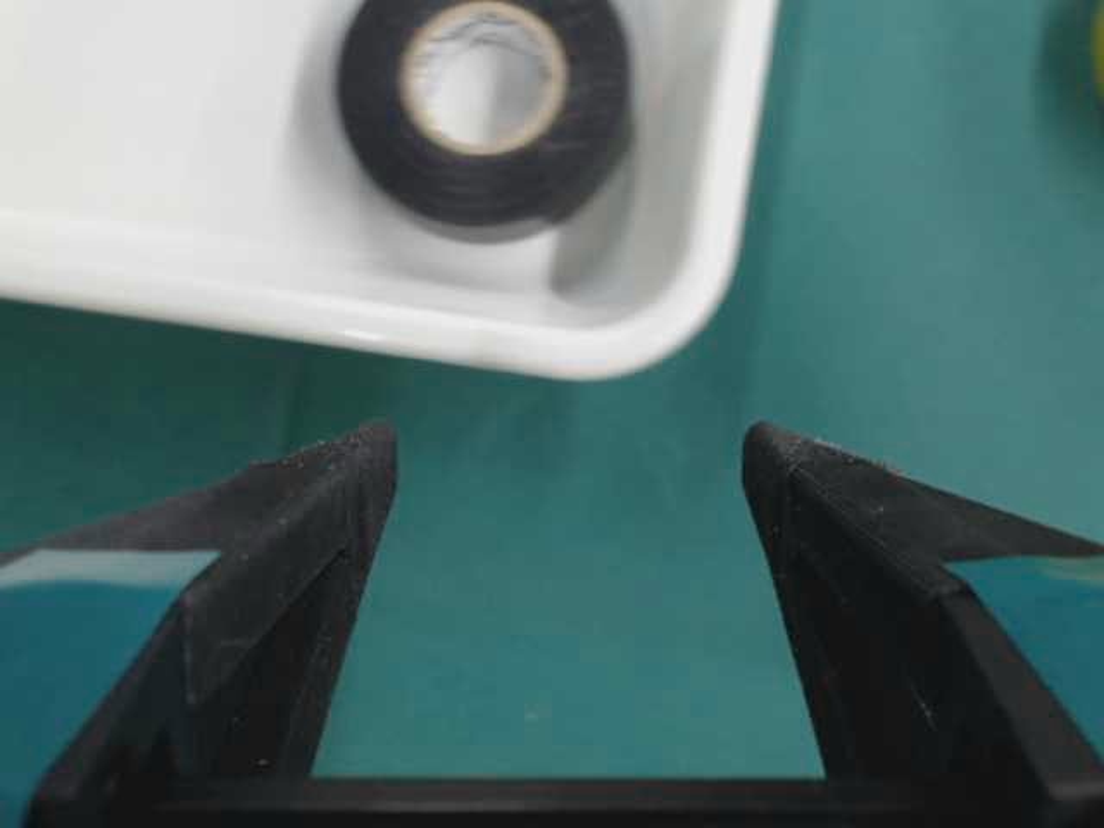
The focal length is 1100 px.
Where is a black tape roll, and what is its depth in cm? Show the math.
Position in the image: (545, 176)
Endpoints: (342, 112), (627, 112)
Apparent size = 627 − 342 = 285 px
Physical size ≈ 6.7 cm
Depth = focal length × physical size / apparent size = 1100 × 6.7 / 285 = 25.9 cm
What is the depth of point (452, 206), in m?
0.26
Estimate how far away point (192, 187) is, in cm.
27.8
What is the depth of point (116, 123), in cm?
28.0
